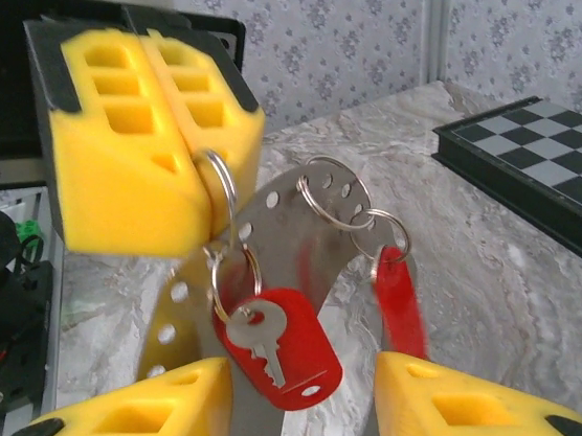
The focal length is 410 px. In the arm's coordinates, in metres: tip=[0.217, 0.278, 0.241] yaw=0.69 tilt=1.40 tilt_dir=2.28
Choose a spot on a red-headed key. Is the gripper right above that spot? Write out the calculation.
Red-headed key: pixel (282, 349)
Where the gripper would land: (310, 411)
Offset right in the picture ≈ -0.005 m
Offset up in the picture ≈ 0.008 m
Picture right, in the arm's axes = (cos(yaw), sin(yaw)) = (cos(0.69), sin(0.69)) = (0.771, 0.637)
Picture up, in the arm's axes = (-sin(yaw), cos(yaw)) = (-0.637, 0.771)
Move = offset right × picture right + offset up × picture up = -0.005 × (0.771, 0.637) + 0.008 × (-0.637, 0.771) = (-0.009, 0.003) m
Goal = tip + move = (0.217, 0.278) + (-0.009, 0.003) = (0.208, 0.281) m
Distance to move = √((-0.009)² + 0.003²) = 0.009 m
Lined up (within 0.02 m)? 0.009 < 0.02, so yes
